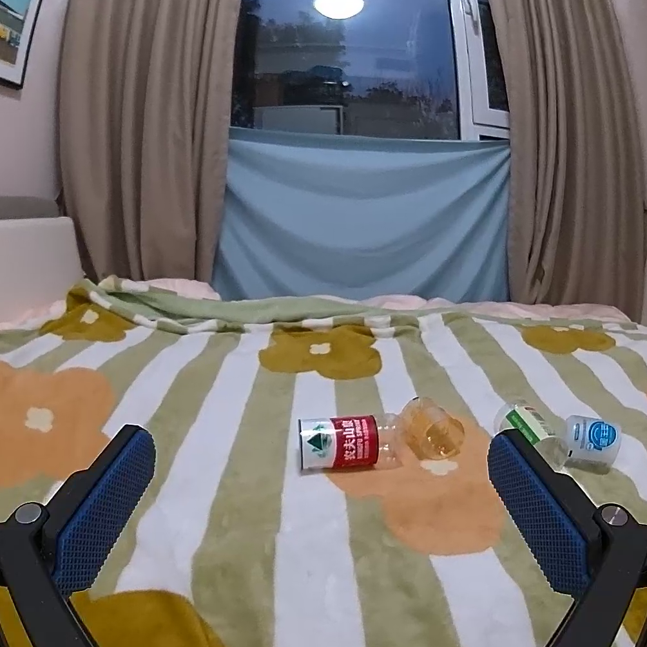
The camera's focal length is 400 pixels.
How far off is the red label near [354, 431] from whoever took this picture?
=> 44.1 centimetres.
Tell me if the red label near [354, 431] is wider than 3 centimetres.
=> Yep.
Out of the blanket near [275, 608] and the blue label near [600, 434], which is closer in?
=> The blanket.
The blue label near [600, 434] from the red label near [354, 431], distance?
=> 30.9 centimetres.
